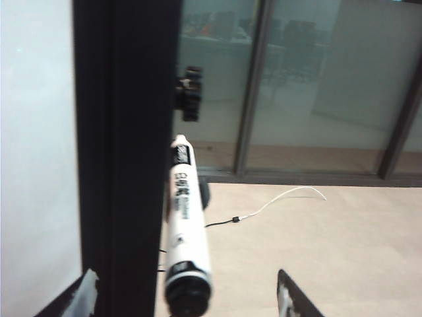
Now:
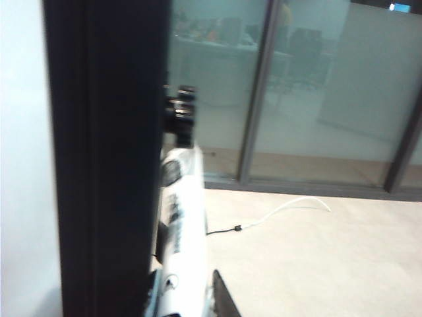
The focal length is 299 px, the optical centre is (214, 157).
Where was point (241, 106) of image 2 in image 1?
[236, 99]
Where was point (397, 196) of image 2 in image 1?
[391, 182]
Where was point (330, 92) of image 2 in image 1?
[324, 83]
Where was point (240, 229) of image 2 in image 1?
[238, 220]
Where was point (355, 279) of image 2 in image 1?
[351, 264]
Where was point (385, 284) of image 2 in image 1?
[380, 268]
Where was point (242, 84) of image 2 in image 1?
[237, 77]
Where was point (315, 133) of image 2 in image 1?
[310, 123]
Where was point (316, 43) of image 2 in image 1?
[309, 35]
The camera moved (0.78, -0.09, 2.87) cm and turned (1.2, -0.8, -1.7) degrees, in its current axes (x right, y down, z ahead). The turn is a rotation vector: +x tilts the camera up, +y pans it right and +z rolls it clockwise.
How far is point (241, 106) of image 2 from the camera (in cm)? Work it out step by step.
Match in image 1: (236, 99)
Lens distortion: small
Corrected for the turn = (236, 99) rotated by (-1.2, 0.8, 1.7) degrees = (242, 106)
Shift in x = 242 - 241 = 1 px, too small to triangulate
Depth ≈ 177.5 cm
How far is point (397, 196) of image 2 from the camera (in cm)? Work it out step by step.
Match in image 1: (391, 182)
Lens distortion: small
Corrected for the turn = (391, 182) rotated by (-1.2, 0.8, 1.7) degrees = (396, 194)
Shift in y = 194 - 196 = -2 px, too small to triangulate
Depth ≈ 215.0 cm
